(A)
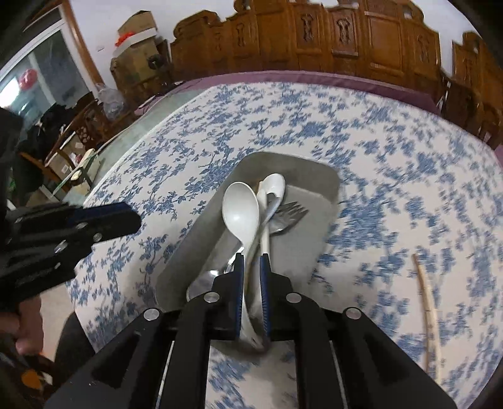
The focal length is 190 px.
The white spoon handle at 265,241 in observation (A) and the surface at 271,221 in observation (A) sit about 0.024 m from each other.
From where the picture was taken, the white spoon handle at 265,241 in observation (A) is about 0.203 m away.
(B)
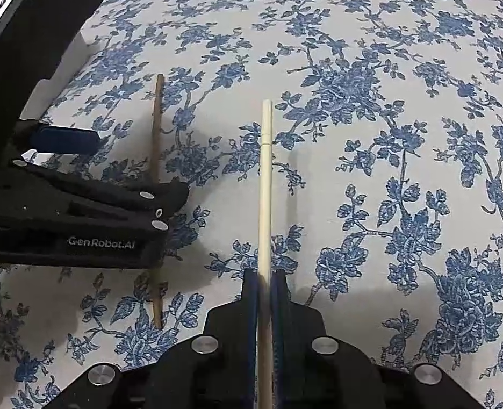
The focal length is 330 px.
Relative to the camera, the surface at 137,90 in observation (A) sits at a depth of 1.243 m.
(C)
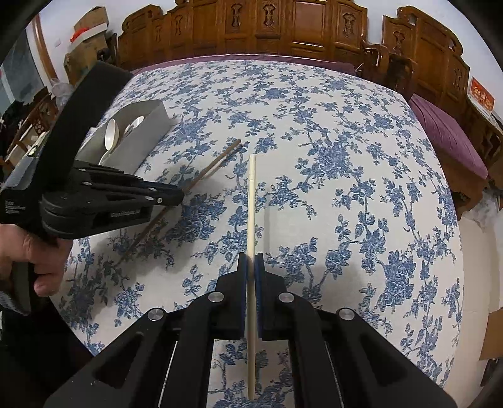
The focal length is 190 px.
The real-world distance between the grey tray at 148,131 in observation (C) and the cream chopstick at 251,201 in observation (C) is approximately 0.226 m.
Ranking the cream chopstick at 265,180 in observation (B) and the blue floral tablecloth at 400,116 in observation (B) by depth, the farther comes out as the blue floral tablecloth.
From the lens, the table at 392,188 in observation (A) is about 0.219 m away.
